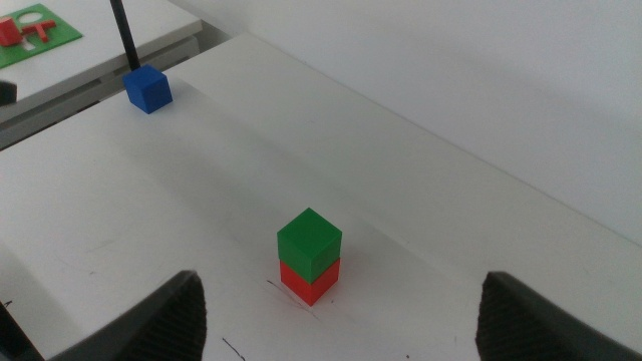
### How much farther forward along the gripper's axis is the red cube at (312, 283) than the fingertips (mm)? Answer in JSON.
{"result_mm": 329}

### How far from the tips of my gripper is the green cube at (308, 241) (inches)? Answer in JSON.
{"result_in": 13.9}

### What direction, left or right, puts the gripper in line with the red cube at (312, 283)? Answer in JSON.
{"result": "left"}

